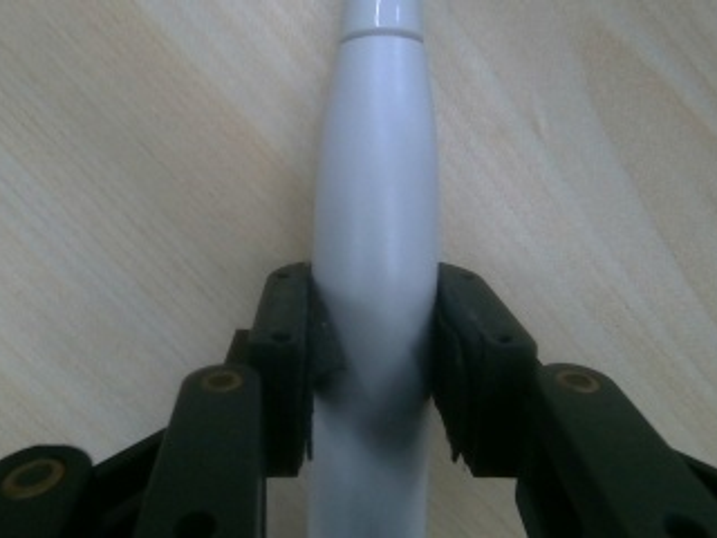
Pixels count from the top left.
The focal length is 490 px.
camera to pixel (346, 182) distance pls ~8.3cm
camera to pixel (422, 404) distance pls ~8.8cm
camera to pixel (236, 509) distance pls ~4.8cm
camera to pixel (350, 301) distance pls ~8.4cm
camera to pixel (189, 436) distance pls ~5.7cm
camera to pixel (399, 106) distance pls ~8.2cm
